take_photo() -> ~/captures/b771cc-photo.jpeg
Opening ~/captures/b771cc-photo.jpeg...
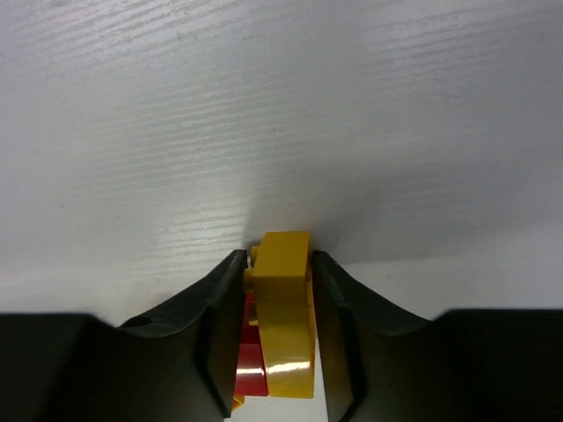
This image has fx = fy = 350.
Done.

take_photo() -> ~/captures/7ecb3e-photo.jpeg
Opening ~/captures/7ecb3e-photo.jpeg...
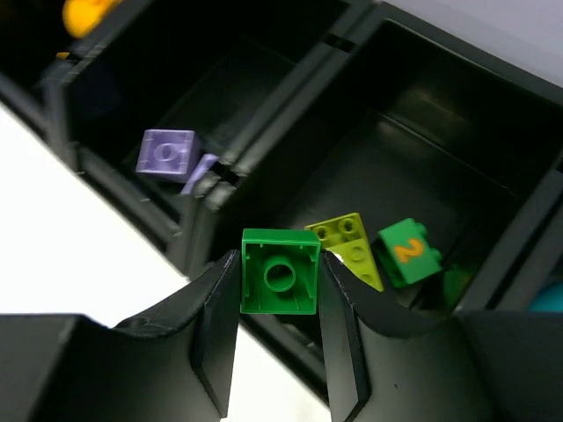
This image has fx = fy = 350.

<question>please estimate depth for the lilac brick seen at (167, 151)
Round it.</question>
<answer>approximately 23cm</answer>
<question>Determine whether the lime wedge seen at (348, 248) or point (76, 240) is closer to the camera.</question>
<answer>the lime wedge seen at (348, 248)</answer>
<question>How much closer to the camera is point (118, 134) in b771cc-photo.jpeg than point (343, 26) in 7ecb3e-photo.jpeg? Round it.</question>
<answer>4cm</answer>
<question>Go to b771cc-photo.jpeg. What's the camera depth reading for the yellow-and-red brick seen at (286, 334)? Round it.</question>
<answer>approximately 13cm</answer>
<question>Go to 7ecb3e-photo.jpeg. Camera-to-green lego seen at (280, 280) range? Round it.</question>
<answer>approximately 14cm</answer>
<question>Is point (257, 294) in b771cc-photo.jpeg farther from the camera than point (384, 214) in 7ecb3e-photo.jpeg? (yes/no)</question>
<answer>no</answer>
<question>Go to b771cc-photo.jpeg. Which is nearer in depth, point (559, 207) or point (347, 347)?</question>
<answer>point (347, 347)</answer>
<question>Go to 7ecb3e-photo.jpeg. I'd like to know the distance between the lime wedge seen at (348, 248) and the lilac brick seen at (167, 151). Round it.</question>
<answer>approximately 13cm</answer>
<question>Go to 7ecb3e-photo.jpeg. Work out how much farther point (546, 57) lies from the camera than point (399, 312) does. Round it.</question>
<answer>approximately 15cm</answer>
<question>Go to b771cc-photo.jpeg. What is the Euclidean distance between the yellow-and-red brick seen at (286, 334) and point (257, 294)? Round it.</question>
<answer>approximately 2cm</answer>
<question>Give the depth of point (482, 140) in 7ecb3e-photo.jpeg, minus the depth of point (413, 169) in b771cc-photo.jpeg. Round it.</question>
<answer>7cm</answer>
